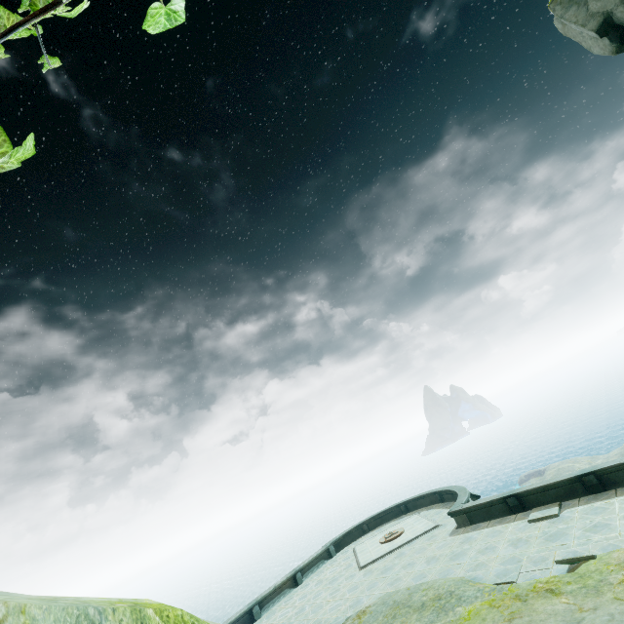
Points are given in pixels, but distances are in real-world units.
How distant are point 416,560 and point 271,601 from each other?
10.7 m

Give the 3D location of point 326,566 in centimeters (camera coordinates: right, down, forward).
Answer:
(104, 1868, 2286)

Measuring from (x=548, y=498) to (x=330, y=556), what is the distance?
1692cm

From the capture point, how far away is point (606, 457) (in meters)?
47.4

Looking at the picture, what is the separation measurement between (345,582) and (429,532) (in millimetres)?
5851

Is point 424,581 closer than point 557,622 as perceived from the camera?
No

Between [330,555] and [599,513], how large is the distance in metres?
19.2

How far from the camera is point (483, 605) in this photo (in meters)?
9.30

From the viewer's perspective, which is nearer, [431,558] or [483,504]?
[431,558]

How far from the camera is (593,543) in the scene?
34.4 ft

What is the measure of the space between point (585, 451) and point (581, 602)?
9533 cm

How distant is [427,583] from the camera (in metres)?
12.3

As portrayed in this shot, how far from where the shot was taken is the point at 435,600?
10.9 metres

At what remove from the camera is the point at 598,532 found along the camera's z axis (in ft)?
36.7

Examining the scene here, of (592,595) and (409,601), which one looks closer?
(592,595)

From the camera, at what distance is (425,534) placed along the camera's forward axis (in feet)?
63.7

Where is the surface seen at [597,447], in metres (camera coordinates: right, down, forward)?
(68.67, 32.52, 75.12)

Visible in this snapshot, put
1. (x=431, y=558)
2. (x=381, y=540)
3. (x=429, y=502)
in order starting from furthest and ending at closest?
(x=429, y=502) → (x=381, y=540) → (x=431, y=558)

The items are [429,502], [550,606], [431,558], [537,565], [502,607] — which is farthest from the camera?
[429,502]

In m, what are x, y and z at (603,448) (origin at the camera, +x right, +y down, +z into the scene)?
(69.14, 32.55, 74.12)

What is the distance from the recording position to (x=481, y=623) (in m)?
8.65

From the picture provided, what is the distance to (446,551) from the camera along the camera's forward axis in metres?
15.7

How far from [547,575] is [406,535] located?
1240 centimetres
